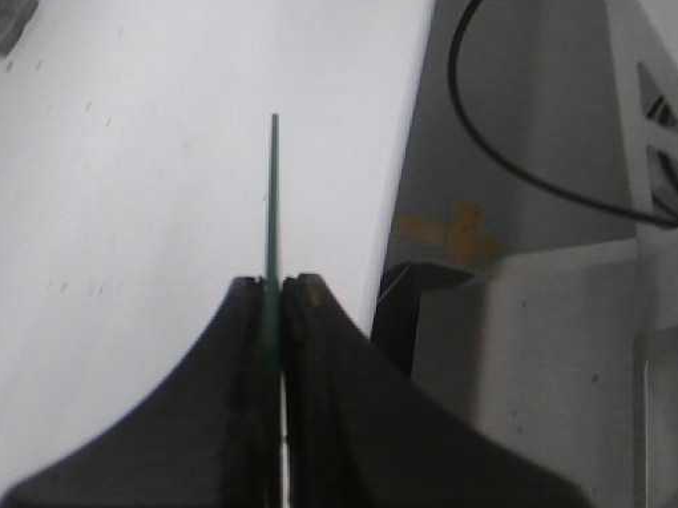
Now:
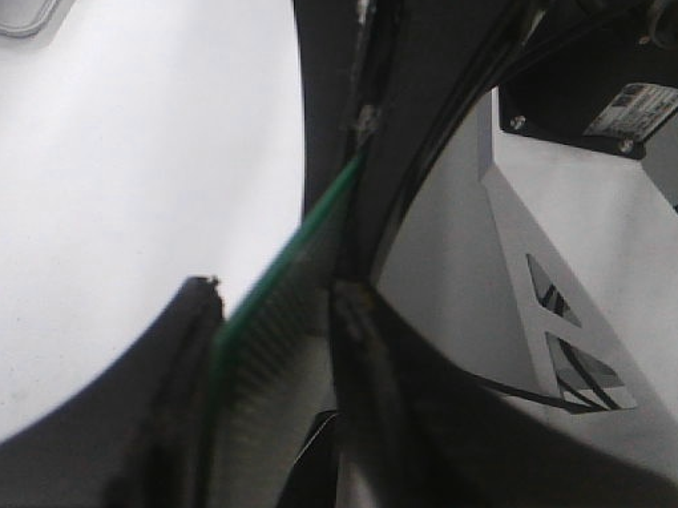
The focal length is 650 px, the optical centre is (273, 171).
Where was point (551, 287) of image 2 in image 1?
[659, 98]
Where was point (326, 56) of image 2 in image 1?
moved
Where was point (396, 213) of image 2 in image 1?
moved
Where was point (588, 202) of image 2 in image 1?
out of view
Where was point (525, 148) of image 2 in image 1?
out of view
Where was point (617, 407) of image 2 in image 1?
out of view
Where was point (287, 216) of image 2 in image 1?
[413, 9]
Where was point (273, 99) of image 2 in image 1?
out of view
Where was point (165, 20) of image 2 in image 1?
out of view
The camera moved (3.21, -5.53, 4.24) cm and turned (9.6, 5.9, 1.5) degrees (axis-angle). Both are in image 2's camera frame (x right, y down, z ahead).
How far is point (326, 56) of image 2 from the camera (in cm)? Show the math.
Same point in image 1: it moved, so can't triangulate
Depth ≈ 12.7 cm
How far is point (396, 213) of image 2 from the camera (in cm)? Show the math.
Same point in image 1: it moved, so can't triangulate
Depth ≈ 12.5 cm
